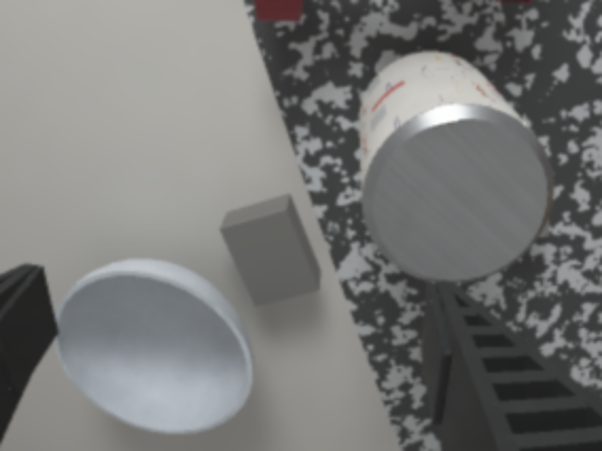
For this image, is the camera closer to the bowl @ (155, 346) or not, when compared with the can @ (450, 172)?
nope

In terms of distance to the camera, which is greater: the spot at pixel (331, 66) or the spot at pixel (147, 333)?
the spot at pixel (147, 333)

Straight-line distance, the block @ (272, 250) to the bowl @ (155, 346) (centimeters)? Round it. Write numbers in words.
twelve centimetres

